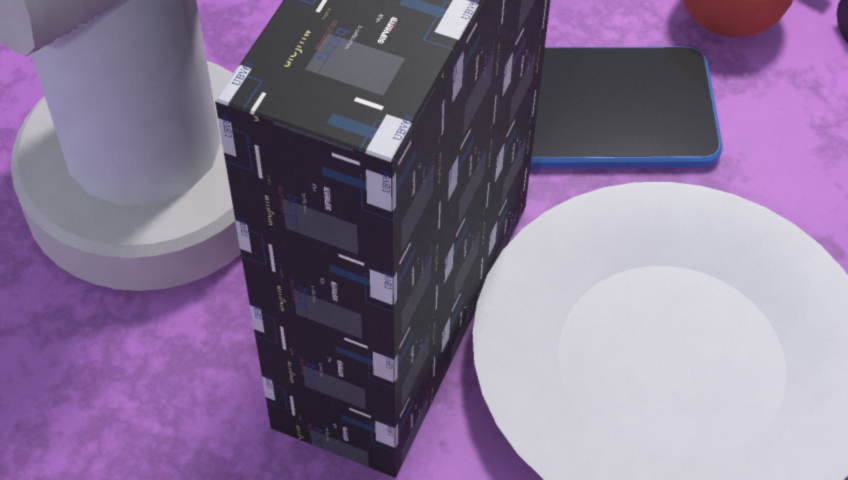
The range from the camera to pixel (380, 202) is 0.432 meters.
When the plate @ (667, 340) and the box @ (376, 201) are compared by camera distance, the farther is the plate.
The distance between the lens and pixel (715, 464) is 0.591 meters.
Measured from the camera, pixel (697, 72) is 0.715 meters away.
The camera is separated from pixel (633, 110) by 0.700 meters.
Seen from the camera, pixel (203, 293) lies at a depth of 0.644 meters.
